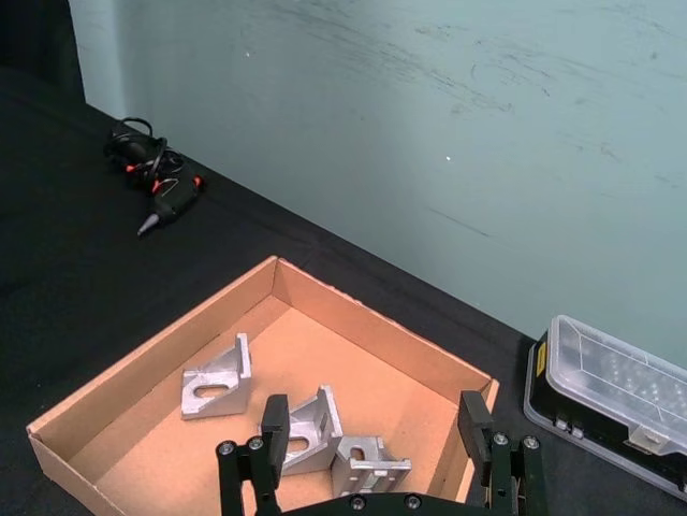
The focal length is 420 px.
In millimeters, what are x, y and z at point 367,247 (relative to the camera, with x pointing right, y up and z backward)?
(48, 22, -810)

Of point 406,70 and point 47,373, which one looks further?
point 406,70

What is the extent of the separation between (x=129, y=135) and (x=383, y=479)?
404mm

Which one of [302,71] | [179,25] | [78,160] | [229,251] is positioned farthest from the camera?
[179,25]

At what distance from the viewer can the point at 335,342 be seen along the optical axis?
0.347 m

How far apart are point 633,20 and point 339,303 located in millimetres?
481

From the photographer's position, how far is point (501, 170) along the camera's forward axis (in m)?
0.624

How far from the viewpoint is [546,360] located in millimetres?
333

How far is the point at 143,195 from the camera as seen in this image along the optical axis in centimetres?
44.4

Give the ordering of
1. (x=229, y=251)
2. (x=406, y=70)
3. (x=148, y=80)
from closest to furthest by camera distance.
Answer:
(x=229, y=251)
(x=406, y=70)
(x=148, y=80)

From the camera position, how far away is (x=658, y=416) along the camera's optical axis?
0.302m

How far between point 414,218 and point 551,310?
0.873 feet

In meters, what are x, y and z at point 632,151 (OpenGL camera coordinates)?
(0.370, 0.138, -0.534)

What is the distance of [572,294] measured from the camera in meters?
0.650

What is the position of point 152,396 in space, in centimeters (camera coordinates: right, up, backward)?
(-12.2, -8.8, -26.9)

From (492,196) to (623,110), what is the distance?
195 mm

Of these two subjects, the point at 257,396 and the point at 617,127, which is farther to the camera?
the point at 617,127

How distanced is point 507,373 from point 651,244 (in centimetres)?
35.8

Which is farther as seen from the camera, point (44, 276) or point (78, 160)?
point (78, 160)

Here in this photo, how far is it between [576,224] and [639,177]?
3.73 inches

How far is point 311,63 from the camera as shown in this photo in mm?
702

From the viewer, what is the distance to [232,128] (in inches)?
33.34

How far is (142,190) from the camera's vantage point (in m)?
0.450
